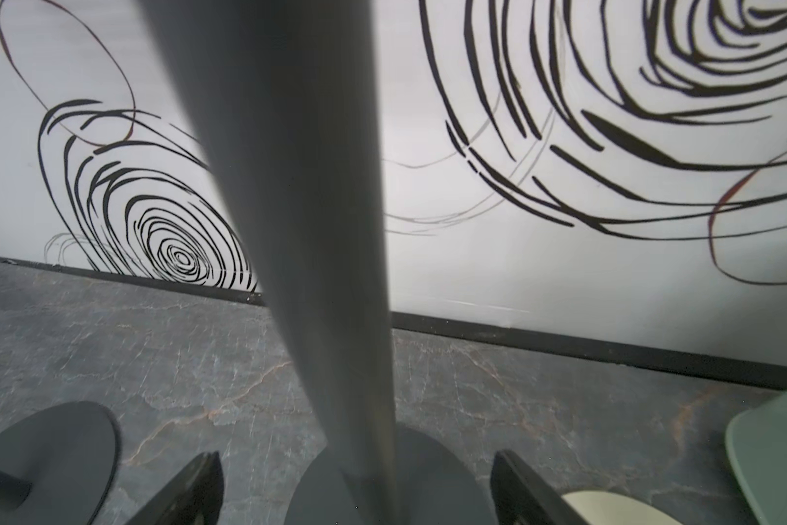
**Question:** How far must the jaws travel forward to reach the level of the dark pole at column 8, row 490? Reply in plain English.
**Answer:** 8.6cm ahead.

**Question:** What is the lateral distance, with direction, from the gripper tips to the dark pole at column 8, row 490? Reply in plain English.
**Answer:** 25.5cm to the left, roughly.

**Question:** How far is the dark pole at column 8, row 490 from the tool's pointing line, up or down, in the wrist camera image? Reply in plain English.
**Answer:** Moving 14.8cm down aligns it.

